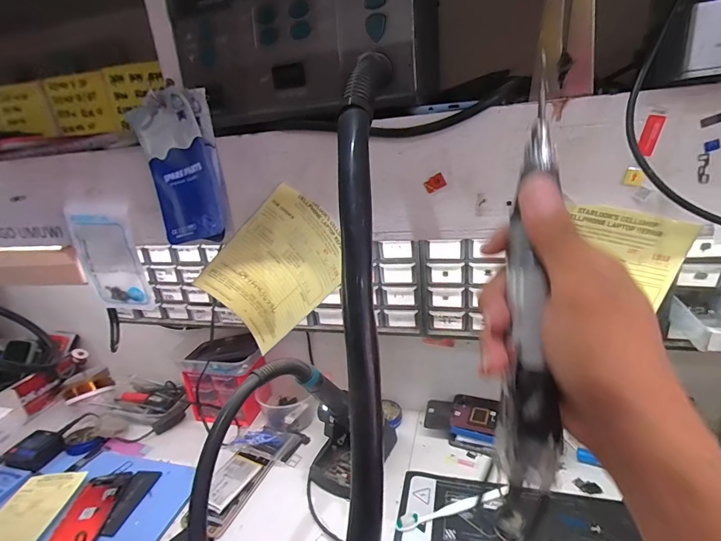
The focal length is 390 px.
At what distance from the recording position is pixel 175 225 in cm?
34.8

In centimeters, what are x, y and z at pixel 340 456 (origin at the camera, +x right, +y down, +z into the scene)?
(-3.2, 30.2, 63.3)

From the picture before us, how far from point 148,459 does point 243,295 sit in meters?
0.523

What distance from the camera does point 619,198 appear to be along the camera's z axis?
0.275m

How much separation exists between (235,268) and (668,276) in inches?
13.98

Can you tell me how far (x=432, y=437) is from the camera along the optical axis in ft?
2.260

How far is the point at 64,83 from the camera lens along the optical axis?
1.747 ft

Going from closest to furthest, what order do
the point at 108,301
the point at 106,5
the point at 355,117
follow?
the point at 355,117
the point at 108,301
the point at 106,5

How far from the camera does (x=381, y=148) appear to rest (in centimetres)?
29.8

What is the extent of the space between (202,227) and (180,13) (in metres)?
0.170

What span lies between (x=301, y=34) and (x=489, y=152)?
16.2 cm

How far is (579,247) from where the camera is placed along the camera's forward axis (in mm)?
193

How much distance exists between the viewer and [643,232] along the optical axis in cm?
27.8

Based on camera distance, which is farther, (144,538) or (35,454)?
(35,454)

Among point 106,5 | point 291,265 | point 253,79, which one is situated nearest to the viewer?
point 253,79

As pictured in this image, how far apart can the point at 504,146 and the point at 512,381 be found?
0.166 m

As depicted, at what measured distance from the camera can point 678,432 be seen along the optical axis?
0.168 m

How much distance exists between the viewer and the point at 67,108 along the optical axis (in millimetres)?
537

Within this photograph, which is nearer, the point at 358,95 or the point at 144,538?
the point at 358,95

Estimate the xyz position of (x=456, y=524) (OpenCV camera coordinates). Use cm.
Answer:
(13.2, 35.1, 53.8)

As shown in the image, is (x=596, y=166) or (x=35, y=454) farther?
(x=35, y=454)

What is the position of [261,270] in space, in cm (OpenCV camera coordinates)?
(-9.5, 0.0, 37.2)

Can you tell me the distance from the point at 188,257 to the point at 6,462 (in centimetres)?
50.0
